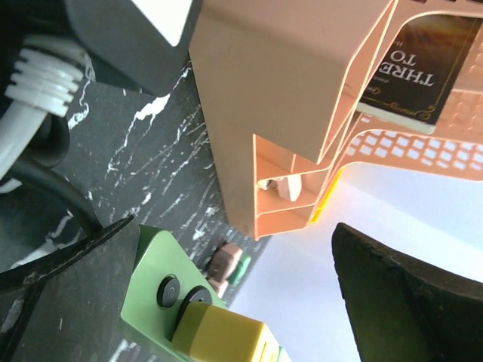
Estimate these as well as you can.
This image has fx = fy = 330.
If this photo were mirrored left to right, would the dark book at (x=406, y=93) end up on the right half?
No.
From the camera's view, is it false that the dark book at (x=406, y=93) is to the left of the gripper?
Yes.
